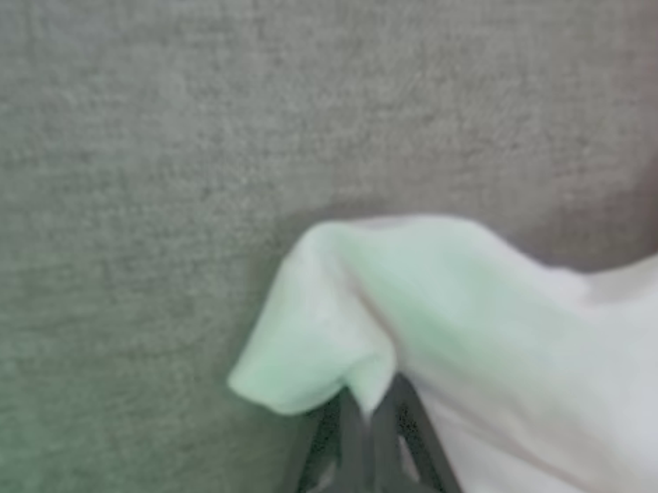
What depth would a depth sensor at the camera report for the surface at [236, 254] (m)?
approx. 0.082 metres

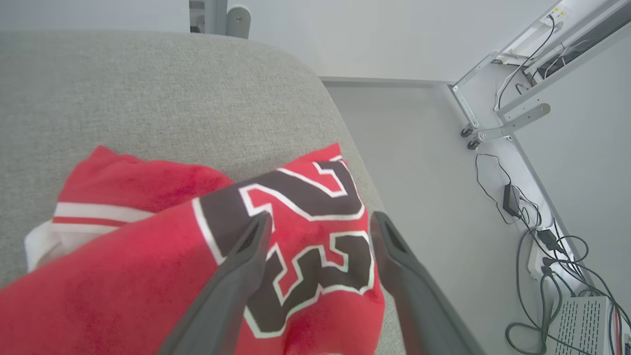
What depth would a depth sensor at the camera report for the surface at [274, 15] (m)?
approx. 0.464 metres

